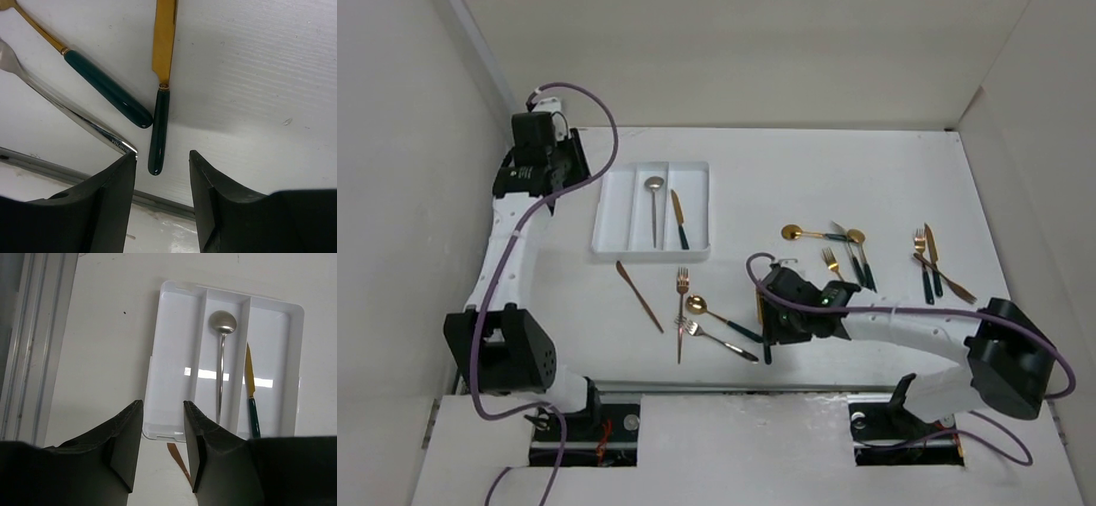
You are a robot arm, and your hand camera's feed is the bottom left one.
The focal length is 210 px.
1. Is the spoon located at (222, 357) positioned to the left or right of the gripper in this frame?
right
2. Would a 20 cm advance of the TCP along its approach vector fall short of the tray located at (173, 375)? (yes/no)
No
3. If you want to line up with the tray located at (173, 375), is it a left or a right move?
right
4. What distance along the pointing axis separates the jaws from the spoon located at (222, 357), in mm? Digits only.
193
